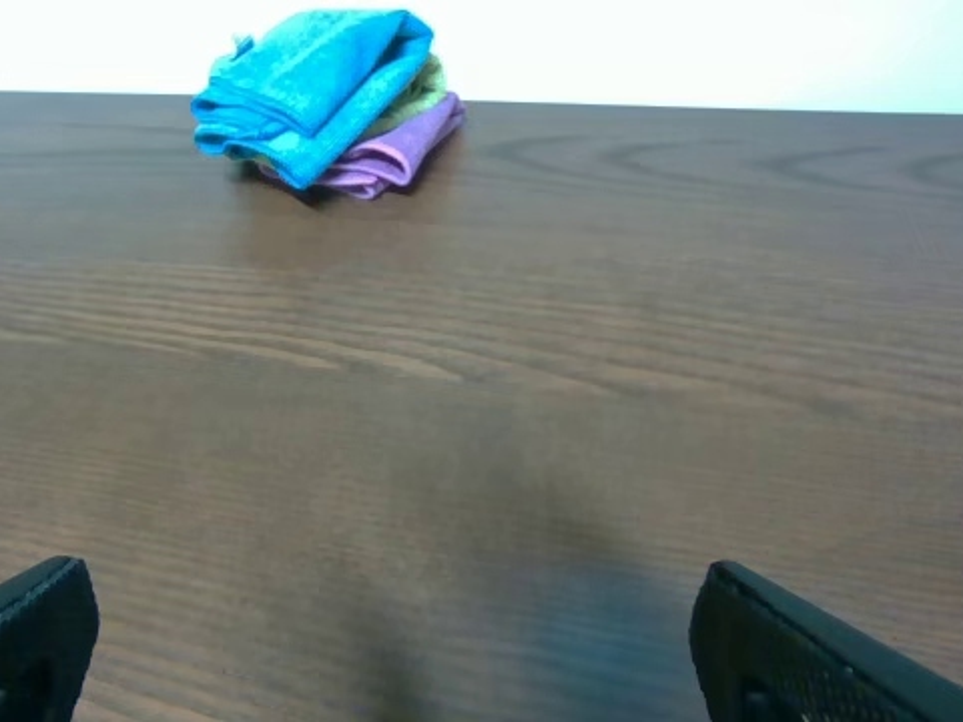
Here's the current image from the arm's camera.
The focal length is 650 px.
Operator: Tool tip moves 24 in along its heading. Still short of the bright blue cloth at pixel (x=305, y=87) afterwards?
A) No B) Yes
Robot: A
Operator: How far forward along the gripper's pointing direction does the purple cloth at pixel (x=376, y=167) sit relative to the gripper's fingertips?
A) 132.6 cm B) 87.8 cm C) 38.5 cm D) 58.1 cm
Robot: C
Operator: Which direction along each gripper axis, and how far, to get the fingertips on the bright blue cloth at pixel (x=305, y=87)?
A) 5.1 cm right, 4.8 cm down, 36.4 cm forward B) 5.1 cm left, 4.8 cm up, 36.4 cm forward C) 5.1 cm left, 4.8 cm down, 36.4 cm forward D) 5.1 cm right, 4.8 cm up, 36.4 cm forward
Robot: B
